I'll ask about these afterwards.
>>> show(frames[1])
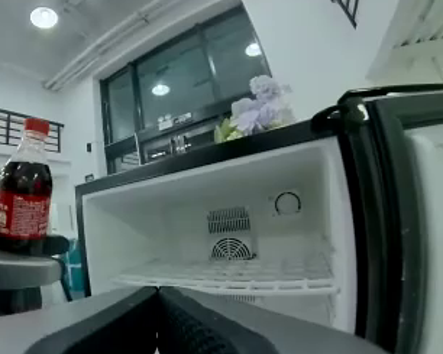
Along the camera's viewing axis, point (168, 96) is 3.75 metres out.
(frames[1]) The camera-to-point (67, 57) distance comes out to 3.62 metres.
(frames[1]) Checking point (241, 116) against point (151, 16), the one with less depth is point (241, 116).
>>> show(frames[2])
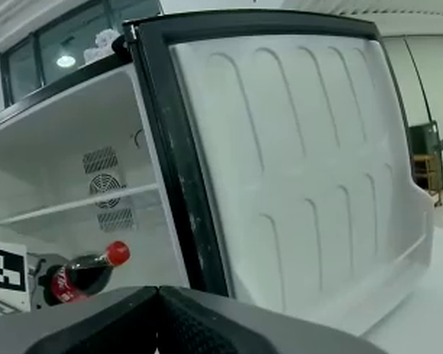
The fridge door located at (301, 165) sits 0.26 metres from the camera.
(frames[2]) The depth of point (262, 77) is 0.24 metres.
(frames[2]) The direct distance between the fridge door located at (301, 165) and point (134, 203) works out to 0.35 metres.
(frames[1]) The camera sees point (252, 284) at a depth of 0.28 metres.
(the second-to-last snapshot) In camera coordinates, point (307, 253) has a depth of 0.40 metres.
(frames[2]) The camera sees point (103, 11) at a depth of 2.86 metres.
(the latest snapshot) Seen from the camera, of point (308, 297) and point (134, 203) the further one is point (134, 203).
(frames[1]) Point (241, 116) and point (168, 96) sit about 3.80 metres from each other.
